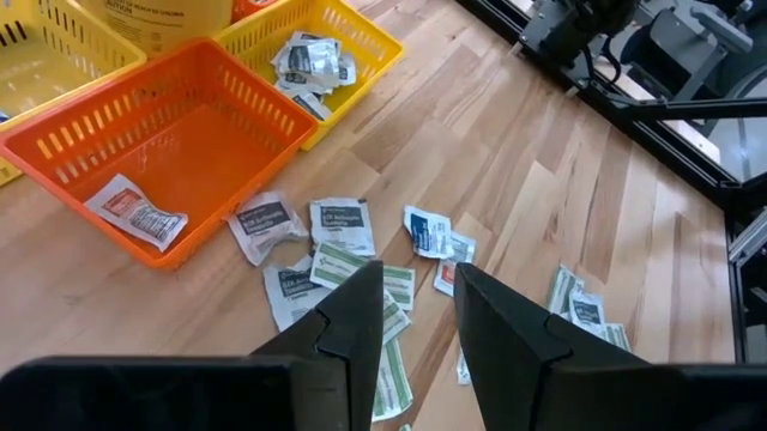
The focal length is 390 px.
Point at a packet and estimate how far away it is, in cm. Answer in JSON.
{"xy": [265, 223], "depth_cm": 30.0}
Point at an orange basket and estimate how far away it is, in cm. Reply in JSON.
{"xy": [187, 126], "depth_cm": 31.2}
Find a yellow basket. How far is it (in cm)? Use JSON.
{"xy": [257, 36], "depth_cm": 33.9}
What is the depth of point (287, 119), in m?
0.30
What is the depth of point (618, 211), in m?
0.50
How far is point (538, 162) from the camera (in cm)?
48.1
